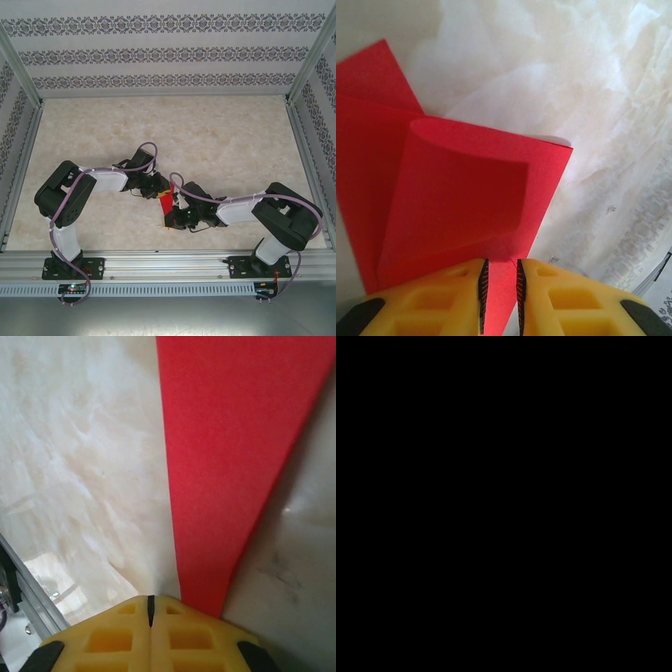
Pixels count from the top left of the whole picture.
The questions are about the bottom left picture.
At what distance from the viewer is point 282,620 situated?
0.06 metres

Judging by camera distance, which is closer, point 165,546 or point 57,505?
point 165,546

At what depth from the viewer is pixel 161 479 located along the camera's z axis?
7.7 cm

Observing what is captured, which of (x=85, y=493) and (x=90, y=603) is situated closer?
(x=85, y=493)

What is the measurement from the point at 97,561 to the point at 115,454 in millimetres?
55

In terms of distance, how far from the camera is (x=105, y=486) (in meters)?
0.10

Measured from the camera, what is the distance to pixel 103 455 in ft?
0.31

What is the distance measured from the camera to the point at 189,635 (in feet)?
0.23

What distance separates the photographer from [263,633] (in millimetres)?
67

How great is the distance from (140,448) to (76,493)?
5.0 cm

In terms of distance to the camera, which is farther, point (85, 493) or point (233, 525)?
point (85, 493)

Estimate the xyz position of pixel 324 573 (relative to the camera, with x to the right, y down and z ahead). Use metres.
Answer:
(0.029, 0.013, 0.053)

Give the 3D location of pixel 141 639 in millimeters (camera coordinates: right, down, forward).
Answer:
(-6, 32, 64)

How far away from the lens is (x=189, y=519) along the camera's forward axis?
0.07 meters

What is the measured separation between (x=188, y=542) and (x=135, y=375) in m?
0.05

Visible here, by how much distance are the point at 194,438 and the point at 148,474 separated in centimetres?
2.1

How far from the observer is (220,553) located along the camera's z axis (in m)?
0.07

